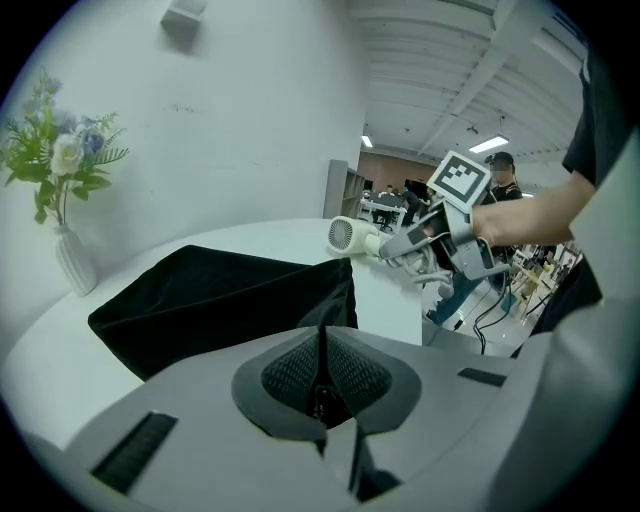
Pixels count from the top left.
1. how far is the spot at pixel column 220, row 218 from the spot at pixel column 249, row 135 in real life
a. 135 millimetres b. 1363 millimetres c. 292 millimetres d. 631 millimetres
c. 292 millimetres
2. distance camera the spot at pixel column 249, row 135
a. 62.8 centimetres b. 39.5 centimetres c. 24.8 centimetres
b. 39.5 centimetres
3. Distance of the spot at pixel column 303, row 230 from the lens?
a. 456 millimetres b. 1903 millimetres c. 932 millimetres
a. 456 millimetres
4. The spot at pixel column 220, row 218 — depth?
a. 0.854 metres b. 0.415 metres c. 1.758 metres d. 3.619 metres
b. 0.415 metres
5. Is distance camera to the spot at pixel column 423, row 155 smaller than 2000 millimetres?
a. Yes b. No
b. No
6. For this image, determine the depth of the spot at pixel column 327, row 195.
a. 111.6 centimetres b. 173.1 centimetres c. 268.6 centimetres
a. 111.6 centimetres
